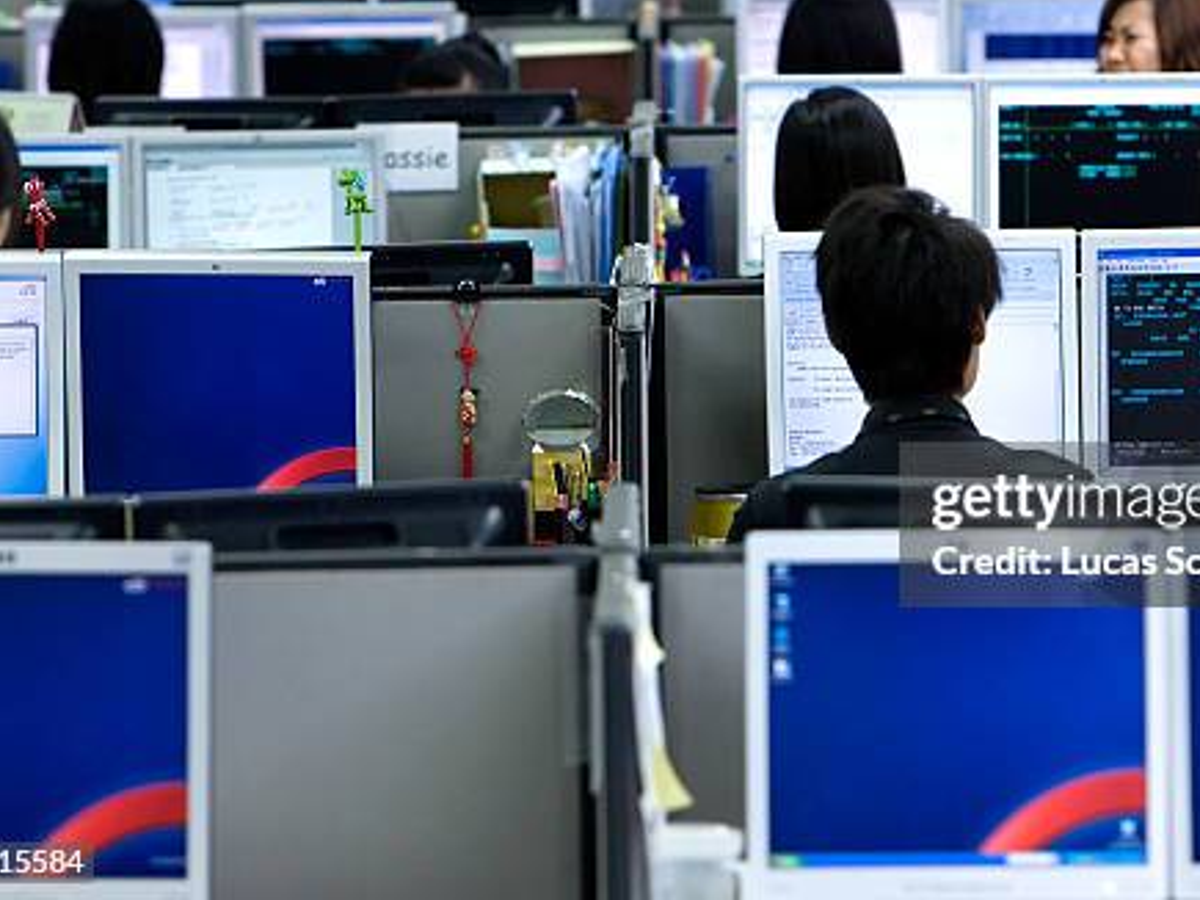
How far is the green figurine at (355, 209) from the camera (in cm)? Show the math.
Opposite edges: (341, 168), (363, 251)
Real span ≈ 13.4 cm
Span in the image = sqrt((363 - 341)^2 + (251 - 168)^2) = 86 px
Focal length ≈ 5680 px
Depth = focal length * real span / span in the image = 5680 * 13.4 / 86 = 885.0 cm
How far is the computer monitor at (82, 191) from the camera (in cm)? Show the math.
Opposite edges: (75, 133), (75, 249)
Real span ≈ 18.6 cm
Span in the image = 249 - 133 = 116 px
Depth = focal length * real span / span in the image = 5680 * 18.6 / 116 = 910.8 cm
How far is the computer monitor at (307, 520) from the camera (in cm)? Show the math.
Opposite edges: (131, 520), (529, 513)
Real span ≈ 37.8 cm
Span in the image = sqrt((529 - 131)^2 + (520 - 513)^2) = 398 px
Depth = focal length * real span / span in the image = 5680 * 37.8 / 398 = 539.5 cm
